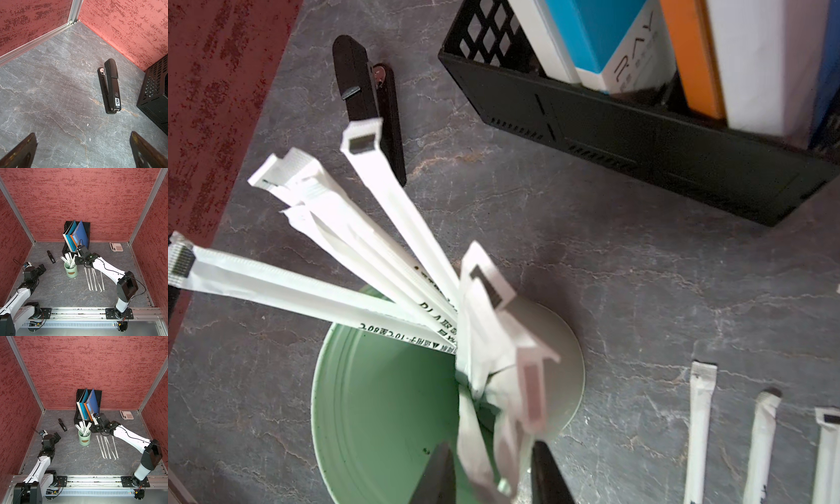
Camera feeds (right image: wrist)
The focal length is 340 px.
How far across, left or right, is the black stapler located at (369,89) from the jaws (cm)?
Estimate: 13.2 cm left.
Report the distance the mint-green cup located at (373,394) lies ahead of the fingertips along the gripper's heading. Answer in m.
About 0.076 m, forward only.
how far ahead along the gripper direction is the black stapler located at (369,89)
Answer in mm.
Approx. 322 mm.
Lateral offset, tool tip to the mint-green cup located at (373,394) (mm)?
Best guess: 68 mm left.
